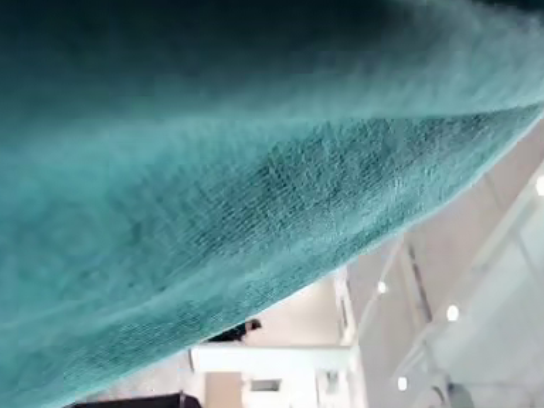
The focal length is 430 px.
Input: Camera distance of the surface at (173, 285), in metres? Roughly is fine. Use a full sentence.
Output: The surface at (173, 285) has a depth from the camera of 0.09 m.
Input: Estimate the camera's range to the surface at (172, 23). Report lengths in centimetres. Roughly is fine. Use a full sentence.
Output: The surface at (172, 23) has a depth from the camera of 7 cm.
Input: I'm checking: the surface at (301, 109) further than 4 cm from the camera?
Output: Yes.
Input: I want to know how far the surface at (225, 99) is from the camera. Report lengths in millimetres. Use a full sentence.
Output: The estimated depth of the surface at (225, 99) from the camera is 75 mm.
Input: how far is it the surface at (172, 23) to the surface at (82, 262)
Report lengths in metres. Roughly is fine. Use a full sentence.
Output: distance from the surface at (172, 23) to the surface at (82, 262) is roughly 0.05 m
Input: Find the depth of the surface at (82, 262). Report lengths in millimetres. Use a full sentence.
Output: Along the camera's viewing axis, the surface at (82, 262) is 84 mm out.
